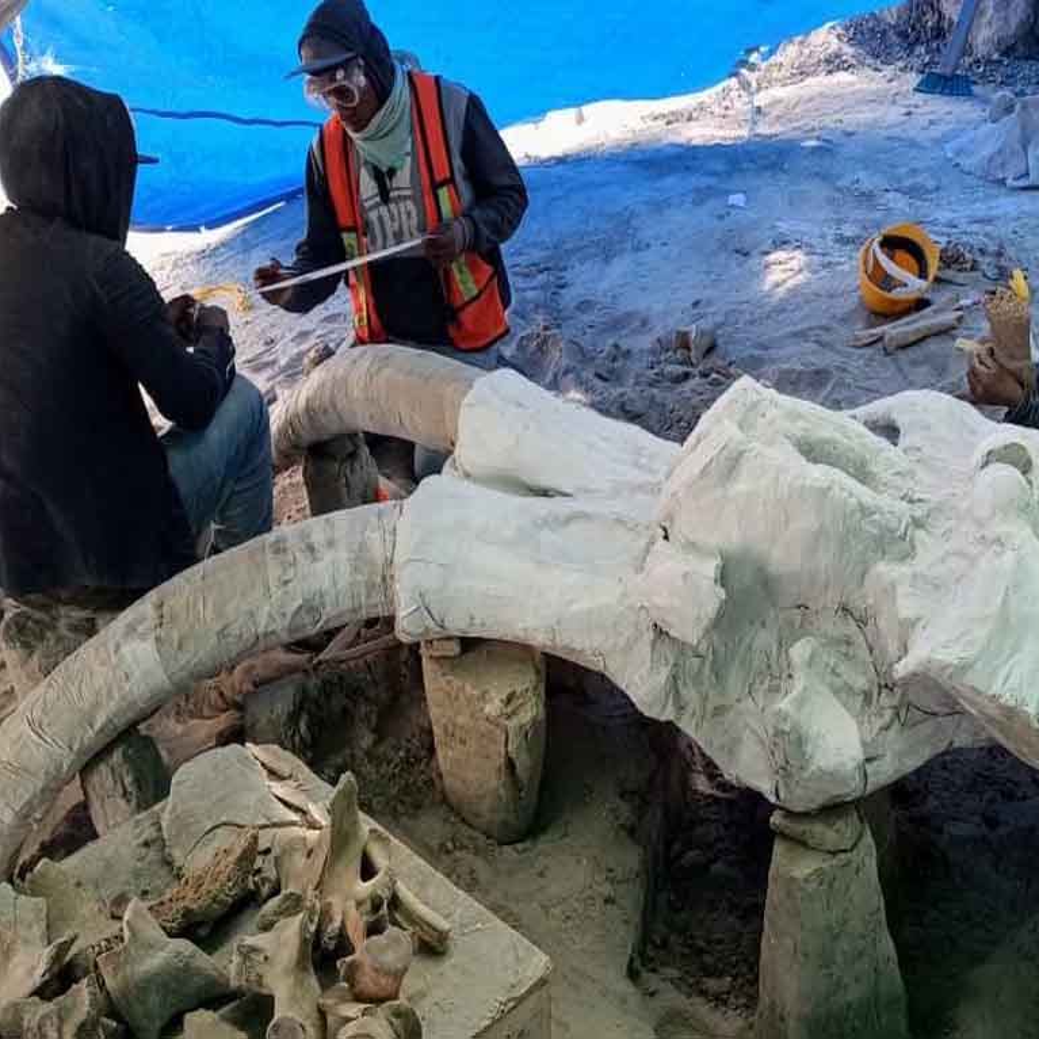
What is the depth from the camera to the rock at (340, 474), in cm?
390.4
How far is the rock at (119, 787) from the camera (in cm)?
279.7
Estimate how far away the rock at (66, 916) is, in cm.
205.5
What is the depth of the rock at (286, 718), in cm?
304.7
